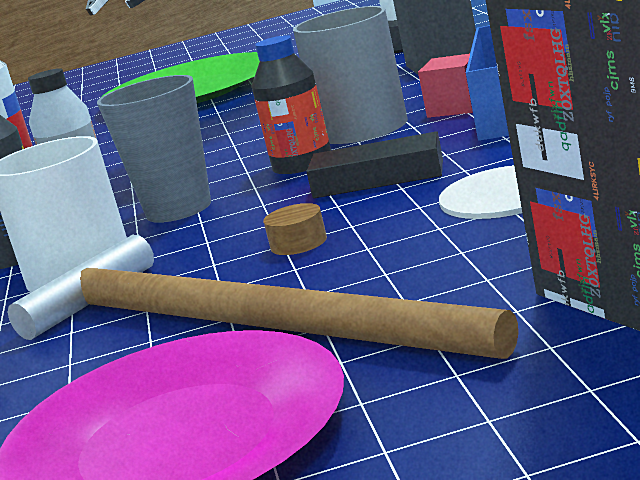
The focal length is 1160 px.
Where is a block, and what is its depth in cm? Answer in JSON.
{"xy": [445, 86], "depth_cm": 101.4}
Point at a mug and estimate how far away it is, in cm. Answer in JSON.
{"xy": [58, 207], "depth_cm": 80.0}
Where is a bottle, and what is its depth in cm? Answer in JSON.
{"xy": [288, 107], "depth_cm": 94.5}
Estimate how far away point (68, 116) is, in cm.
97.2
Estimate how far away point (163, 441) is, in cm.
57.7
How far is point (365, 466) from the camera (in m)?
0.522
